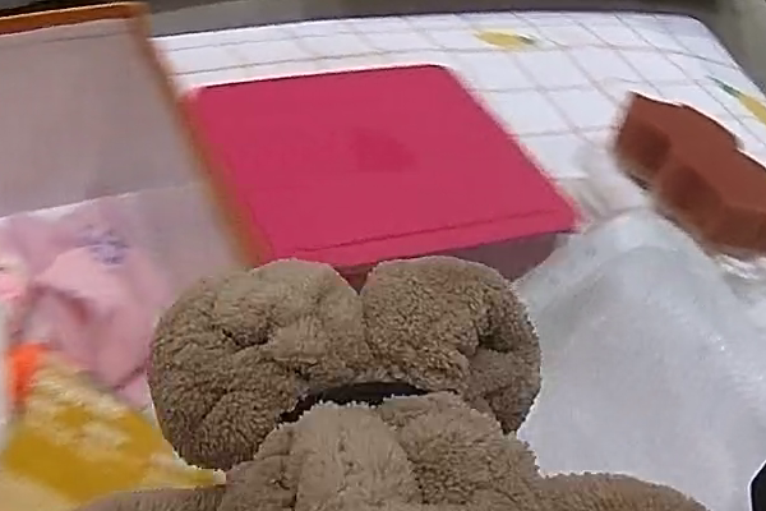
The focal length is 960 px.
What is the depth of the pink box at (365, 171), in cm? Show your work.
True span ≈ 12.2 cm
Endpoints: (216, 173), (541, 170)
Apparent span = √((541 - 216)² + (173 - 170)²) = 325 px
Distance from the camera = focal length × true span / apparent span = 960 × 12.2 / 325 = 36.0 cm
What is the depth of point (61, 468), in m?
0.30
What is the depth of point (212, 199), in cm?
33.0
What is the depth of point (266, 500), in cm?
14.6
